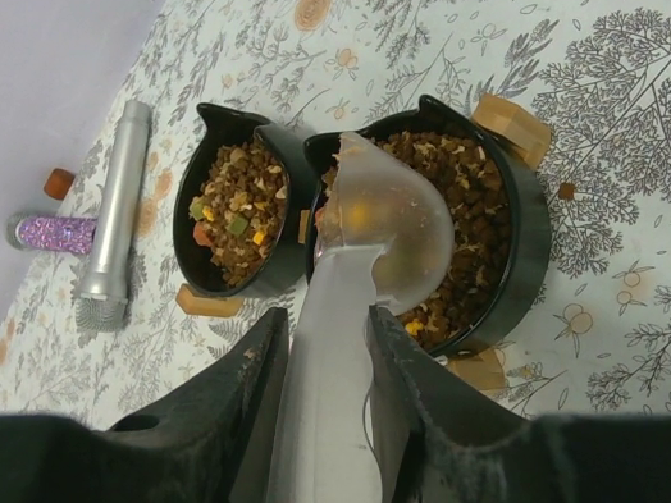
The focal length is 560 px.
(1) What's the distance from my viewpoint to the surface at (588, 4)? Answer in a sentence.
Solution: The surface at (588, 4) is at a depth of 28.6 cm.
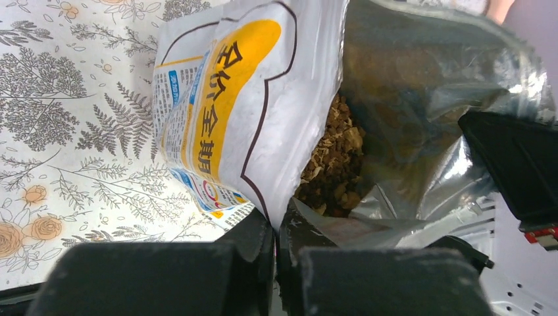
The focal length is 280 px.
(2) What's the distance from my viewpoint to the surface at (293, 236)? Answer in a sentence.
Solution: The surface at (293, 236) is at a depth of 8.6 cm.
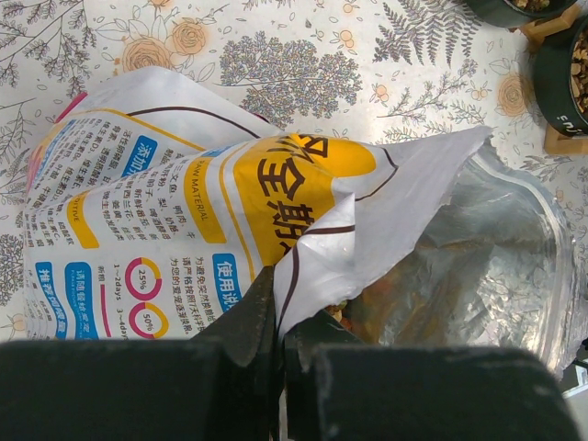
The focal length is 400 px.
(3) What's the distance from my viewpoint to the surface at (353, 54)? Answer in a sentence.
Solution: The surface at (353, 54) is at a depth of 37.0 cm.
